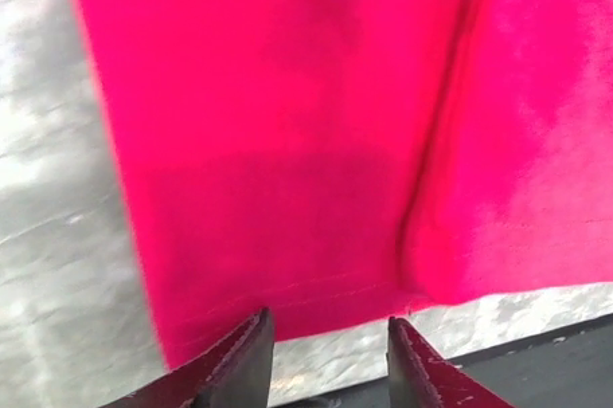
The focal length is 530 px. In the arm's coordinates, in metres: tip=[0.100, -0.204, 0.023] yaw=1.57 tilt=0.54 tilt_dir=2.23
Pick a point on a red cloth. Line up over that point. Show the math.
Red cloth: at (366, 129)
Where the gripper would land: (321, 313)
Gap right in the image ≈ 0.013 m
Gap up in the image ≈ 0.053 m
Image right, in the arm's axes = (cos(yaw), sin(yaw)) = (cos(1.57), sin(1.57)) = (0.001, 1.000)
Image up, in the arm's axes = (-sin(yaw), cos(yaw)) = (-1.000, 0.001)
Move = gap right × image right + gap up × image up = 0.013 × (0.001, 1.000) + 0.053 × (-1.000, 0.001) = (-0.053, 0.013) m
Target = tip + move = (0.100, -0.204) + (-0.053, 0.013) = (0.047, -0.191) m
Length of the move = √((-0.053)² + 0.013²) = 0.055 m
Lined up before moving (within 0.02 m)? 0.055 ≥ 0.02, so no
